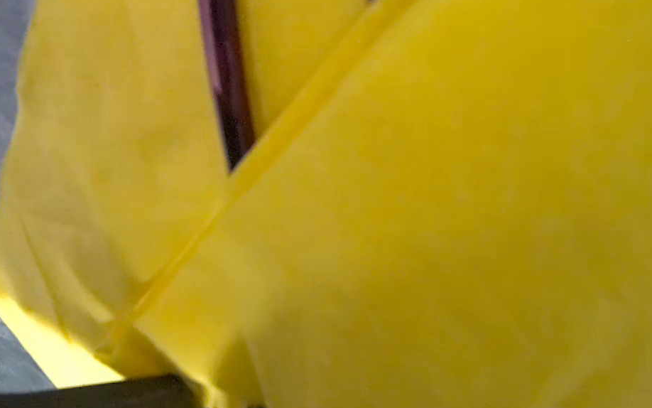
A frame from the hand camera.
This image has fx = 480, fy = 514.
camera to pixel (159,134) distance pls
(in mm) Estimated at 71 mm.
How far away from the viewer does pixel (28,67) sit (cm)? Close to 7.7 cm.
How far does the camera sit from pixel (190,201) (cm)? I'd say 7.5 cm.
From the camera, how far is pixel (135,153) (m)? About 0.075 m.
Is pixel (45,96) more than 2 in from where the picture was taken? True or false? True.
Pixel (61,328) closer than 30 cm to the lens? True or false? True.
